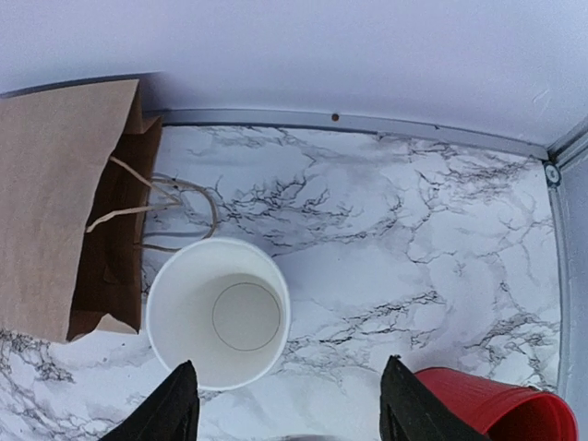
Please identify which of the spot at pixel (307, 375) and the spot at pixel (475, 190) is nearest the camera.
the spot at pixel (307, 375)
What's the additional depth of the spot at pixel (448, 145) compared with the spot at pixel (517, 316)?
6.4 centimetres
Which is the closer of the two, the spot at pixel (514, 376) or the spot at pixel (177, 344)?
the spot at pixel (177, 344)
